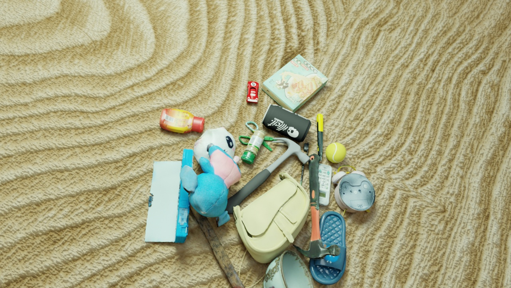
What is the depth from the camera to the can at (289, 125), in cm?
117.7
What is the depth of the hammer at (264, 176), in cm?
111.0
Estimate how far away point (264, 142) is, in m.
1.176
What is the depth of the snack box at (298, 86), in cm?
126.9
